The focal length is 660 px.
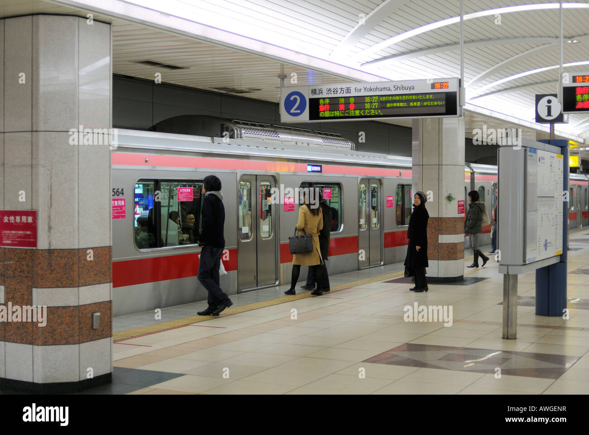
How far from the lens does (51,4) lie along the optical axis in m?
5.12

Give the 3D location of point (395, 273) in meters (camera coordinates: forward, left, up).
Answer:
(13.62, -2.09, -1.17)

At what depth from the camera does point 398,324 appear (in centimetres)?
813

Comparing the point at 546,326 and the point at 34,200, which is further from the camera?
the point at 546,326

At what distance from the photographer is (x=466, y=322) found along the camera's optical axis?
26.9 ft

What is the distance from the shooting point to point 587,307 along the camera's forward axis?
30.3 ft

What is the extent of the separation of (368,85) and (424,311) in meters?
3.17

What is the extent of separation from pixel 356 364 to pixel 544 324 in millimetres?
3118

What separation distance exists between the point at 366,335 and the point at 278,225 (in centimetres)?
431

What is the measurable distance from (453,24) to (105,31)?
664cm

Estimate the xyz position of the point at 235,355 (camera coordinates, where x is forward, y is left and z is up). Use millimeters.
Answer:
(6594, 590, -1384)

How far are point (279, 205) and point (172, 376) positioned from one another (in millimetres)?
6080

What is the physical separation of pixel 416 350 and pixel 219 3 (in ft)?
15.3

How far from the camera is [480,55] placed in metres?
12.6

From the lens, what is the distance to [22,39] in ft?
17.4

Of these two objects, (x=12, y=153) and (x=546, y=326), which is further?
(x=546, y=326)

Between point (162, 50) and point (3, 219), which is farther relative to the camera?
point (162, 50)

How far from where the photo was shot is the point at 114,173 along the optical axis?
8.30 m

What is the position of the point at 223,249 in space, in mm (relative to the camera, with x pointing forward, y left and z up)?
(8867, 964, -429)

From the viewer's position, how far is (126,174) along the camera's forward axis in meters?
8.51

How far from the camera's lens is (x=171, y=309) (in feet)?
30.2
